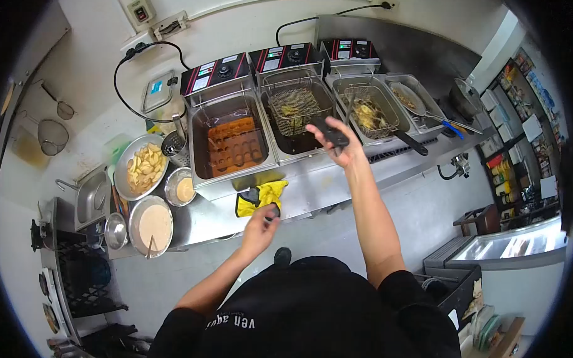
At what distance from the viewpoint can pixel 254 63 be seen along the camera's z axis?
0.57 metres

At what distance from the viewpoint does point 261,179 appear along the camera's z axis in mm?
671

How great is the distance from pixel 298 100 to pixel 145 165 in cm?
70.8

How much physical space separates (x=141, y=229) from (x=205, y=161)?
0.40 meters

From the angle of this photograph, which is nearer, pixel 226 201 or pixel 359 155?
pixel 359 155

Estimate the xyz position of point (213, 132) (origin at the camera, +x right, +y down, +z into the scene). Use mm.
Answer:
(-297, -194, 728)

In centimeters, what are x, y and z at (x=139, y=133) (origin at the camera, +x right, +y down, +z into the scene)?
(-80.3, -26.0, 80.1)

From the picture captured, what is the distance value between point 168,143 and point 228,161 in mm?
265

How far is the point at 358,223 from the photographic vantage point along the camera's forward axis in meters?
0.37

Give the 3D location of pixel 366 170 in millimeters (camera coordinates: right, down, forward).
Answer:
(167, -18, 378)

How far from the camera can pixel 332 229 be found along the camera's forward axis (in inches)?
57.41

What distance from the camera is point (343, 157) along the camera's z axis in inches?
15.93

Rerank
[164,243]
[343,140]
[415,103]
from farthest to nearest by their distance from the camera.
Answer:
[415,103], [164,243], [343,140]

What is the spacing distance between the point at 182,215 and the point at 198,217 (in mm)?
69

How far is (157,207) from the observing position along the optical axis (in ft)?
2.01

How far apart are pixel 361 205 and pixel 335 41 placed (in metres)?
0.63

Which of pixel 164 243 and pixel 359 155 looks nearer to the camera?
pixel 359 155

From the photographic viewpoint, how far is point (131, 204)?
64.5 cm

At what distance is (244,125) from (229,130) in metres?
0.06

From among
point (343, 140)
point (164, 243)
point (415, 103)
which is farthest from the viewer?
point (415, 103)

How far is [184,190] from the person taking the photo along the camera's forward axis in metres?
0.68

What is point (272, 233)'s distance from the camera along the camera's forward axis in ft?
1.37

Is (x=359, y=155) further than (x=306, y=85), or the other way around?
(x=306, y=85)
